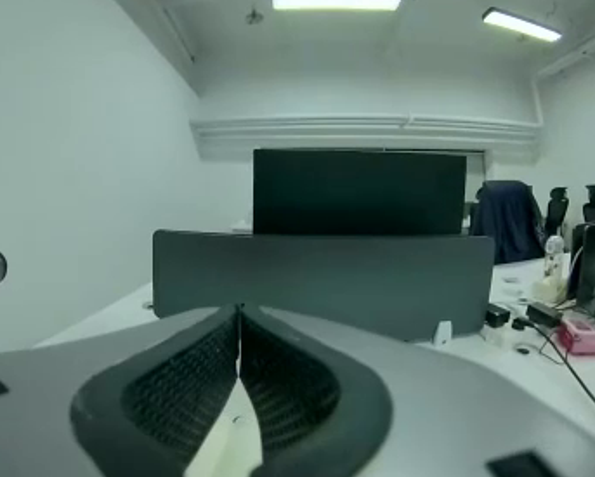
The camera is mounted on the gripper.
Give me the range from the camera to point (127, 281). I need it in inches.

In camera coordinates, point (127, 281) has a depth of 66.7in.

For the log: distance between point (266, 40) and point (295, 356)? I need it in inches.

Measured point to point, point (266, 40) and point (295, 356) are 154.4in apart.

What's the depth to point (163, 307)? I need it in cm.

The estimated depth of point (163, 307) from the camera is 59.1cm.

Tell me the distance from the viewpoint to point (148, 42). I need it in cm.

The z-distance from the camera to point (148, 42) is 161.4cm.

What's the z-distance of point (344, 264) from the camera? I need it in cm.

The distance between the lens and point (344, 264) is 58.4cm.

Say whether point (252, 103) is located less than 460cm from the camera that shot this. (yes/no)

yes

